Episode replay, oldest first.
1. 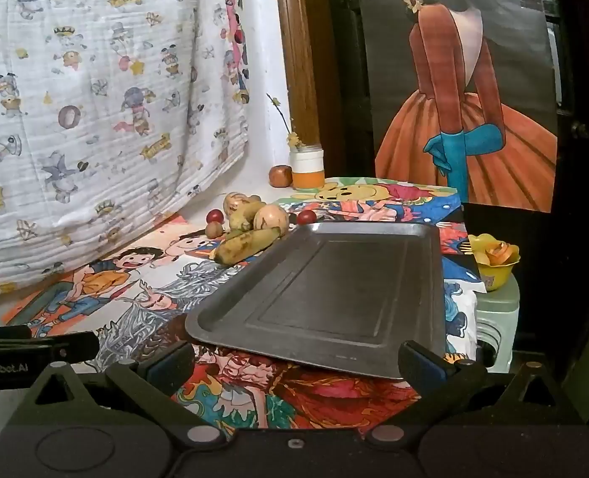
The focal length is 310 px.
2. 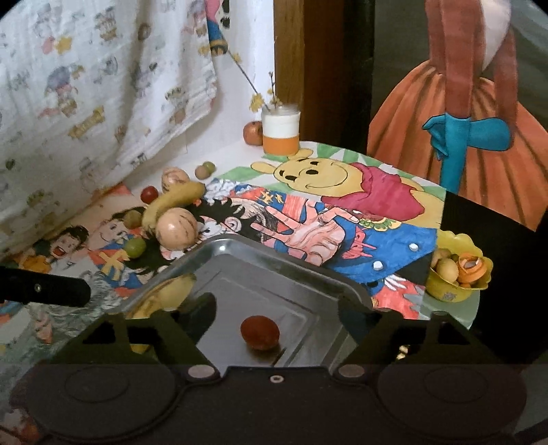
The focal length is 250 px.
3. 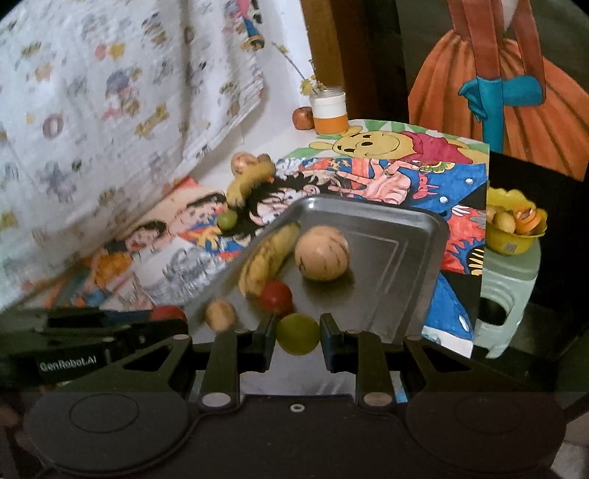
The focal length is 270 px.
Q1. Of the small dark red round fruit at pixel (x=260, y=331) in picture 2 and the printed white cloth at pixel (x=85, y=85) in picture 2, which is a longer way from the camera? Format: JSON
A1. {"answer": "printed white cloth"}

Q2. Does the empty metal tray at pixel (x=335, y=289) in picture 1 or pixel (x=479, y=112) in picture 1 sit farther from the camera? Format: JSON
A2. {"answer": "pixel (x=479, y=112) in picture 1"}

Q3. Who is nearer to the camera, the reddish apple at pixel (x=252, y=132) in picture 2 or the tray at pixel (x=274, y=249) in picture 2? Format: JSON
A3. {"answer": "tray"}

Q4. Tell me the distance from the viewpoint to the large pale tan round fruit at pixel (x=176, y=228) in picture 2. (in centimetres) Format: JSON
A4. {"answer_cm": 28.0}

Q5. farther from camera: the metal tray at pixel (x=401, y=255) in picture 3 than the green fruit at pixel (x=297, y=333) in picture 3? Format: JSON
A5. {"answer": true}

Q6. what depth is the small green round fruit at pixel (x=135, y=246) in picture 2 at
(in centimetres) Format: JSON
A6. {"answer_cm": 28.5}

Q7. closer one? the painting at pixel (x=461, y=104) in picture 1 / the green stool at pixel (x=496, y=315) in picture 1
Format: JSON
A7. {"answer": "green stool"}

